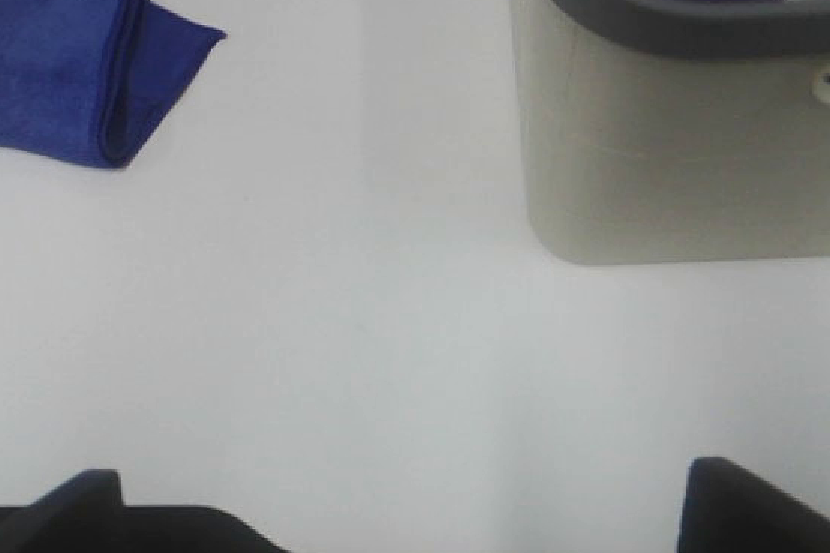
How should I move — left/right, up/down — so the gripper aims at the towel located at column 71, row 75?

For a straight-on approach to the towel located at column 71, row 75, shift the end effector 17.6 centimeters left and 5.1 centimeters up.

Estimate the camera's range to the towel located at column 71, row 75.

The scene depth at the towel located at column 71, row 75 is 42.2 centimeters.

